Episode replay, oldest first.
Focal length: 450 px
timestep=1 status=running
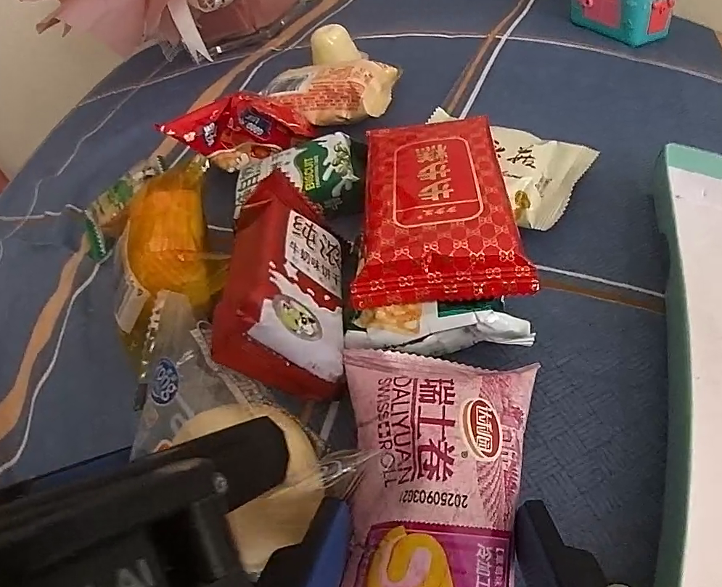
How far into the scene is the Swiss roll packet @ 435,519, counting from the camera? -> 99 mm.
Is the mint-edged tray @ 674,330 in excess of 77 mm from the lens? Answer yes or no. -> Yes.
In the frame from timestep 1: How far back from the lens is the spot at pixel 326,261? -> 165 mm.
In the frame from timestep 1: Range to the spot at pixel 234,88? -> 354 mm.
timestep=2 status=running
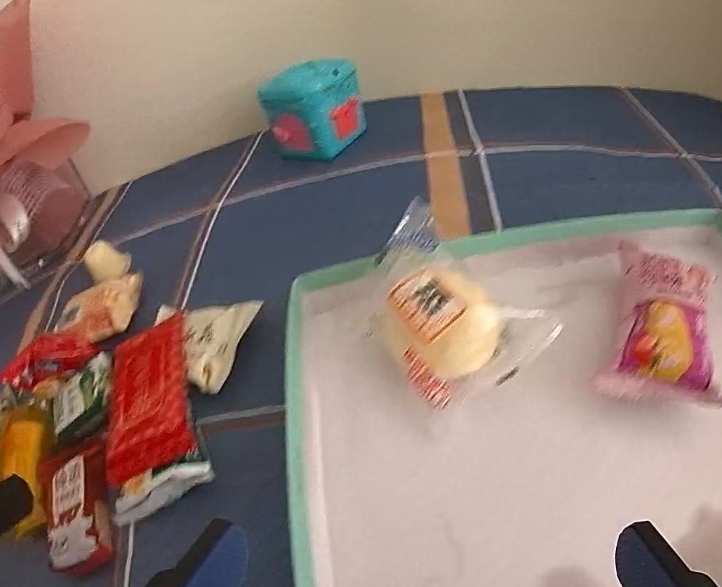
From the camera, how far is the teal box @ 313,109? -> 386 mm.
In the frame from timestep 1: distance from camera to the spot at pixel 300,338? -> 137 mm.
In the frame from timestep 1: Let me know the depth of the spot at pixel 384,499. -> 104 mm.
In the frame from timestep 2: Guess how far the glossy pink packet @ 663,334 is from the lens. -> 171 mm.
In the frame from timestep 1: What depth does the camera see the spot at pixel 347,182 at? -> 204 mm.
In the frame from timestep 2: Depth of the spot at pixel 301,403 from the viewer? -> 210 mm.
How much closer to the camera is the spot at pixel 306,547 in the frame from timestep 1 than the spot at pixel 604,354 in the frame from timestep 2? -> 131 mm.
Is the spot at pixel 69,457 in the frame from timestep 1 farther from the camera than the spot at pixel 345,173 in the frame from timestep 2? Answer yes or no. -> No.
